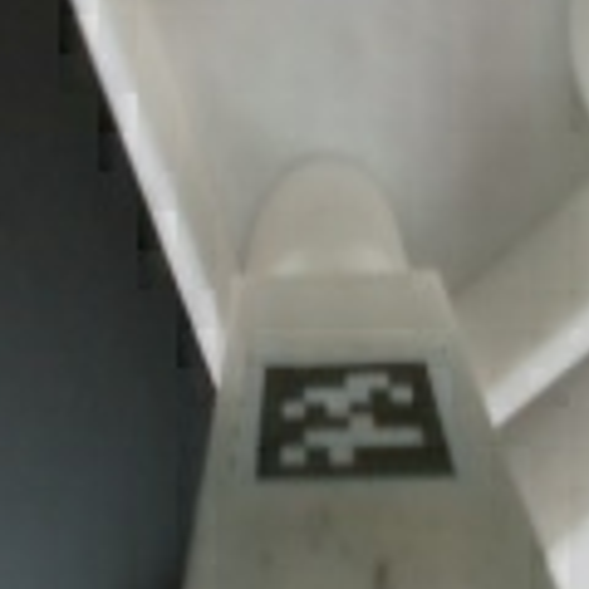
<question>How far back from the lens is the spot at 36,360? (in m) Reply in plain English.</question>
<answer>The spot at 36,360 has a depth from the camera of 0.160 m.</answer>
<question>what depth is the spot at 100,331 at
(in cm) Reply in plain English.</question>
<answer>The camera sees the spot at 100,331 at a depth of 15.9 cm.</answer>
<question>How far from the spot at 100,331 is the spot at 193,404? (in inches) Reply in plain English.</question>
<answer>The distance from the spot at 193,404 to the spot at 100,331 is 0.8 in.</answer>
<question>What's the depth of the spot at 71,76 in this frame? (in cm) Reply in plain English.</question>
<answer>The depth of the spot at 71,76 is 14.8 cm.</answer>
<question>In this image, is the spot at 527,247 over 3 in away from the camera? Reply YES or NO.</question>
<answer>YES</answer>
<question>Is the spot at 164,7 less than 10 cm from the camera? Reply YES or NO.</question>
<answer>NO</answer>
